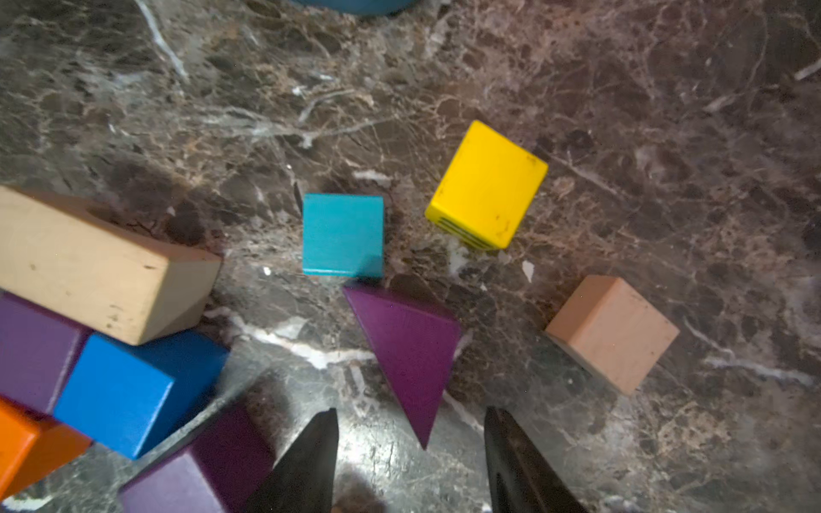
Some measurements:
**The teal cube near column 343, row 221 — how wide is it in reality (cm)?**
Roughly 3.0 centimetres.

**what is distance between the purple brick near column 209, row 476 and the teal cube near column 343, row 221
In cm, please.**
Roughly 9.0 centimetres.

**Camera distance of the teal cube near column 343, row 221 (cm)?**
Roughly 10.7 centimetres.

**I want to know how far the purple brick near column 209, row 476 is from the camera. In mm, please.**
Roughly 93 millimetres.

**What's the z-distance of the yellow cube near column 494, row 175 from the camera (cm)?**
Roughly 9.3 centimetres.

